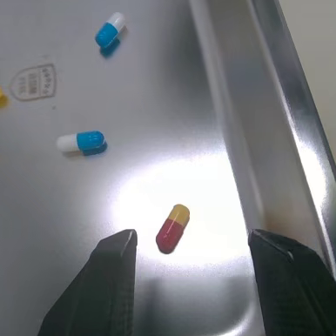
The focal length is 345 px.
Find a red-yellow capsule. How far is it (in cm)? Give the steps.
Pixel: (172, 226)
Edges: (160, 251), (186, 206)
Span in the image = sqrt((186 - 160)**2 + (251 - 206)**2) = 52 px
Actual span ~ 2.0 cm
Distance = focal length * actual span / span in the image = 345 * 2.0 / 52 = 13.3 cm
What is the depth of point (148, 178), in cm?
14.1
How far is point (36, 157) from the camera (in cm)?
14.9
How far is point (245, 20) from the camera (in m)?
0.140
